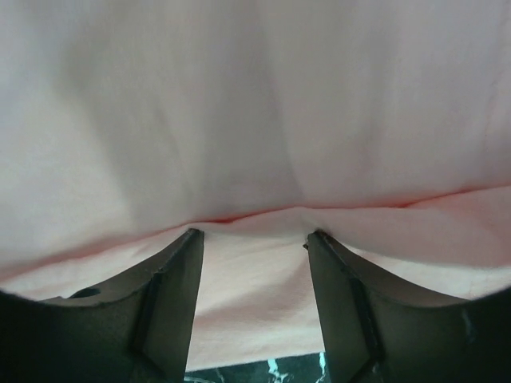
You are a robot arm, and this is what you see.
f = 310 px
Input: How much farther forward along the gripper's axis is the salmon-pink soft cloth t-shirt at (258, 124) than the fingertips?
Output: about 1.9 centimeters
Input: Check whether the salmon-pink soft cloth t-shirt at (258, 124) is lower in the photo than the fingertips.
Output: no
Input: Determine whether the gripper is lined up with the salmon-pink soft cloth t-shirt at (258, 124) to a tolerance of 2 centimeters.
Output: no
